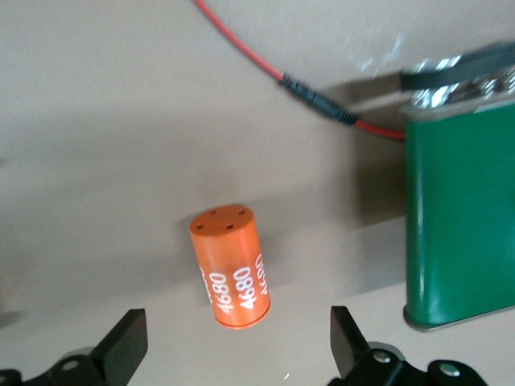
What depth would a depth sensor at the camera report for the orange cylinder in mm? Tell me briefly. The depth is 199 millimetres.
What is the maximum extent of the orange cylinder in mm? Tell me briefly. It measures roughly 89 millimetres.
Let's figure out how wide the orange cylinder is. Answer in mm. Tell me briefly. It measures about 43 millimetres.
